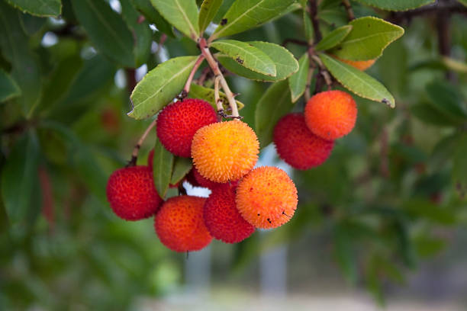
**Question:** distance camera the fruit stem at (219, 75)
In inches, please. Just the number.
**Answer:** 8.9

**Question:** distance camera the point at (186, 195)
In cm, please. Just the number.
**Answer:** 25.2

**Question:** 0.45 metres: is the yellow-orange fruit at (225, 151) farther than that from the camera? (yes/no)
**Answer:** No.

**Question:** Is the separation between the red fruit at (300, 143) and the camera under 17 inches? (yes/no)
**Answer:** Yes.

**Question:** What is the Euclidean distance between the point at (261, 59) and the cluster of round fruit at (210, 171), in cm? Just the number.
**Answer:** 3.7

